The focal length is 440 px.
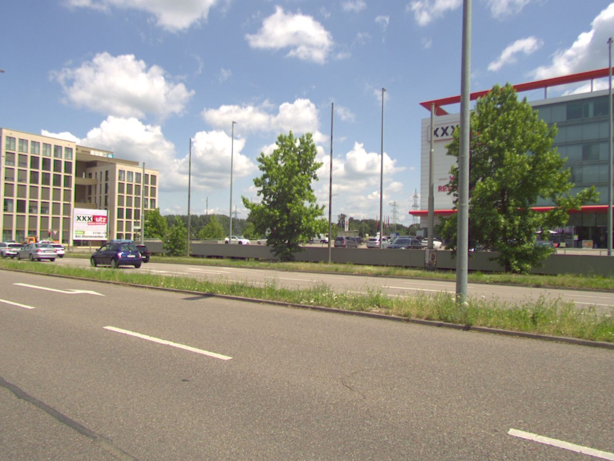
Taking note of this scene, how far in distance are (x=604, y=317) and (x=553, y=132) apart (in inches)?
780

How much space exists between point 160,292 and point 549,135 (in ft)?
70.1

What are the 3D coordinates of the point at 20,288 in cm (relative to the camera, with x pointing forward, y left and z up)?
(1279, 872, -171)

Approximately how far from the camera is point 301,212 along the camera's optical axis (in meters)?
32.1

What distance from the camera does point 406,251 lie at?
34.1m

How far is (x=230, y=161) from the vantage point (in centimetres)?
4619

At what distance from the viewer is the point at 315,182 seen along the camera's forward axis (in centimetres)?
3553

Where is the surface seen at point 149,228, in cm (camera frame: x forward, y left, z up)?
(7310, 2706, 32)

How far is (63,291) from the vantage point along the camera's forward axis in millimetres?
11875

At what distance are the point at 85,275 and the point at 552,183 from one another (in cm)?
2221

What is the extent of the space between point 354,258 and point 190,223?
16.1 metres

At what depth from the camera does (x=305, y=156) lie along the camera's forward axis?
35.1m

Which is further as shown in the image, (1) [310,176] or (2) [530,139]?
(1) [310,176]

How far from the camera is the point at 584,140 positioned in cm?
7309

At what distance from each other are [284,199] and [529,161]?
18.0 meters

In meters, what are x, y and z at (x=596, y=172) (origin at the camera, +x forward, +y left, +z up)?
(72.36, -45.99, 9.09)

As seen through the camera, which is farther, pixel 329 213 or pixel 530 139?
pixel 329 213

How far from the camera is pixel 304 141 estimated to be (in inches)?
1375

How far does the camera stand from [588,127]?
7317 cm

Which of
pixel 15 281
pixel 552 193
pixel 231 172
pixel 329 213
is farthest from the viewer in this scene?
pixel 231 172

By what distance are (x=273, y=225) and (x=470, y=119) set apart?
2714 centimetres

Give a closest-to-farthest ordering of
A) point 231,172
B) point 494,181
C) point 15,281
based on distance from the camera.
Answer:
1. point 15,281
2. point 494,181
3. point 231,172
